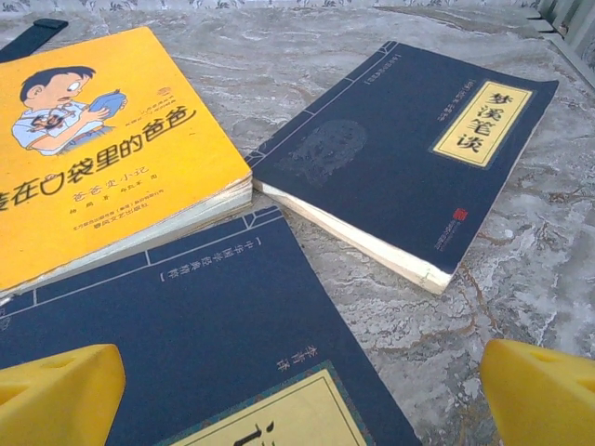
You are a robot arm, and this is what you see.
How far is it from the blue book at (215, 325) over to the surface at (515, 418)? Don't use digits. Eleven centimetres
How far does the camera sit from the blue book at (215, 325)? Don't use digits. Fifteen centimetres
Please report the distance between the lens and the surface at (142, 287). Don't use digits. Sixteen centimetres
